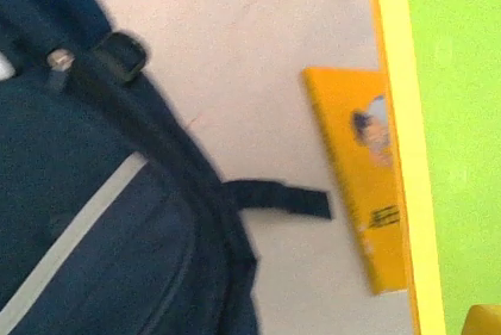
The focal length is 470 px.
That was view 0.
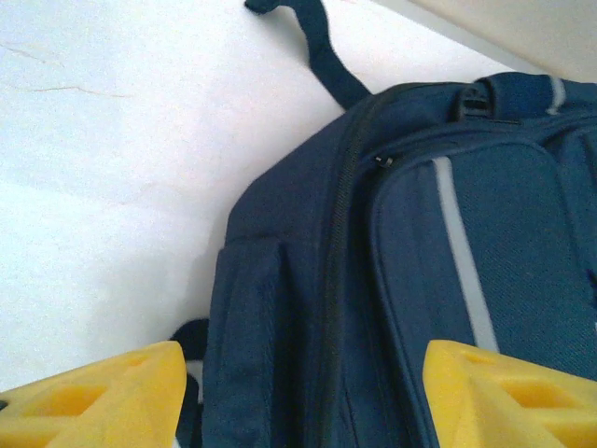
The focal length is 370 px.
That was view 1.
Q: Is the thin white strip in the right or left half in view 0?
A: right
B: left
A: B
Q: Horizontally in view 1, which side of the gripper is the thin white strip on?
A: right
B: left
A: A
